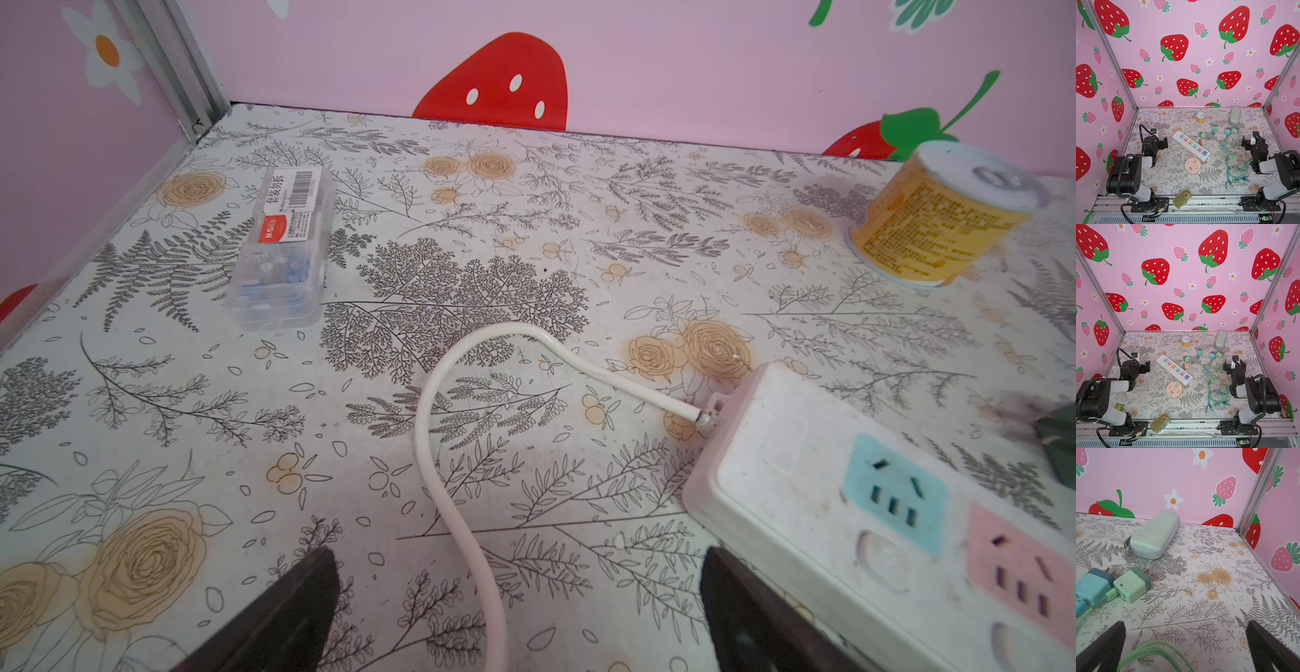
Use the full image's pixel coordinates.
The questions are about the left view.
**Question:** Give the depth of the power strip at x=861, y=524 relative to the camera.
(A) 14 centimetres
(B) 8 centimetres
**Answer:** A

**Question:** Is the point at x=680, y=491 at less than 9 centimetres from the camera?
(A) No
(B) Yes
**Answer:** A

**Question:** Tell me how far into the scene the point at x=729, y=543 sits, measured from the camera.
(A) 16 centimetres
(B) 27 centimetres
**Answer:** A

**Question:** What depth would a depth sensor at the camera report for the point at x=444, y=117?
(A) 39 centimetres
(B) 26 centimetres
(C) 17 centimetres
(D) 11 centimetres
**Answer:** A

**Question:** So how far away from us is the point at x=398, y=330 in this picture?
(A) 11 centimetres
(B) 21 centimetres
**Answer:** B

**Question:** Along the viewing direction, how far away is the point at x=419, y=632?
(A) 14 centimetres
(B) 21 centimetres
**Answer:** A

